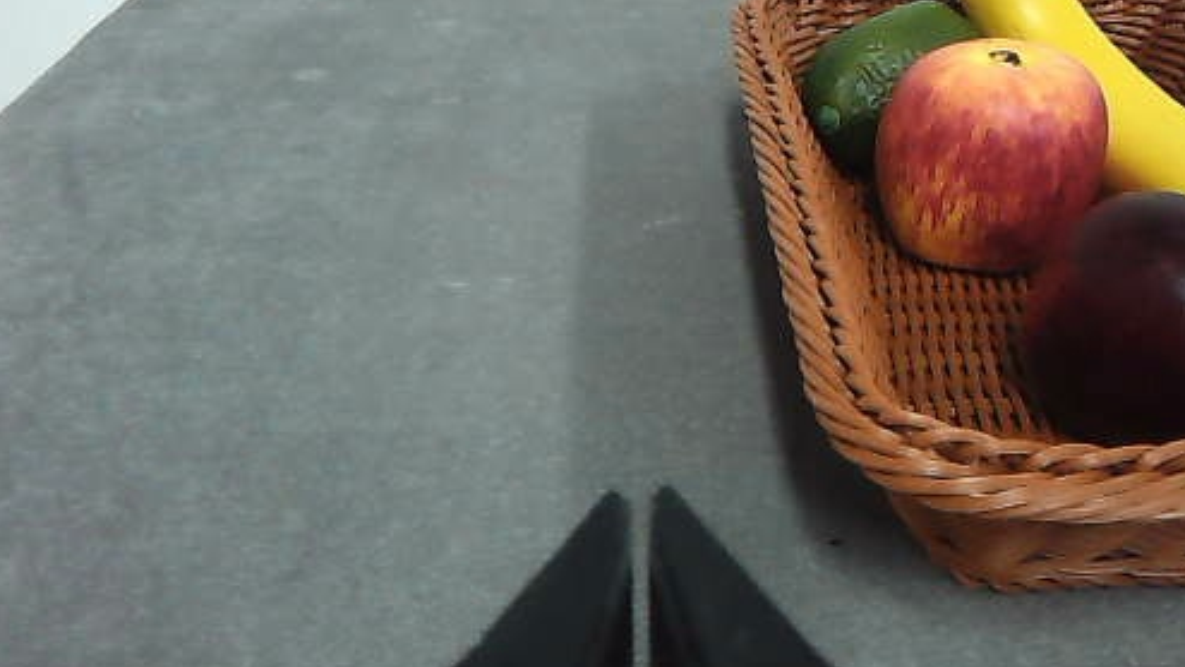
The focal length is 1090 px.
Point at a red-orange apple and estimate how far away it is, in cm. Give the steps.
Location: (994, 125)
Edges: (991, 39), (991, 269)
Size in pixels = 269 - 39 = 230 px
True size ≈ 7.2 cm
Depth = focal length · true size / size in pixels = 1090 · 7.2 / 230 = 34.1 cm
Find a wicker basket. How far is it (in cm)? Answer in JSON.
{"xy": [907, 365], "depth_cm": 31.6}
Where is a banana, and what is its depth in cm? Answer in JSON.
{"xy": [1164, 149], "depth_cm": 34.6}
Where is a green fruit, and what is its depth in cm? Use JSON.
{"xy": [855, 68], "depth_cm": 38.8}
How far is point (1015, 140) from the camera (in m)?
0.318
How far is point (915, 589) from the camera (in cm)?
26.1
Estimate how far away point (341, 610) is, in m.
0.258
